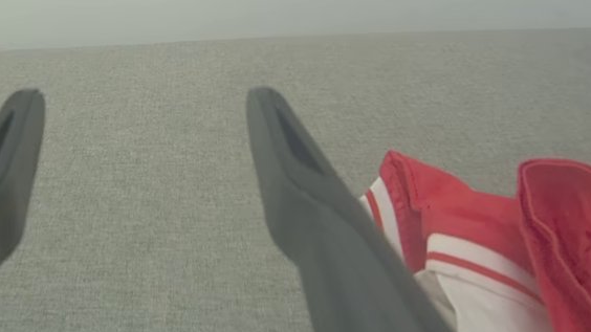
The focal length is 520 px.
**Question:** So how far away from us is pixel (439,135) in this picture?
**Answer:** Somewhere near 36.9cm.

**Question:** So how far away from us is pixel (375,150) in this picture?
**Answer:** Somewhere near 35.1cm.

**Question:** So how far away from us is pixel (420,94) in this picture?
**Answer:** Somewhere near 41.2cm.

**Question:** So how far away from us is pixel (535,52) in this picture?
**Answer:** Somewhere near 48.1cm.

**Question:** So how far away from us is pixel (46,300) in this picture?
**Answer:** Somewhere near 24.7cm.

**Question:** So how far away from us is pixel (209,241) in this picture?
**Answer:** Somewhere near 28.3cm.

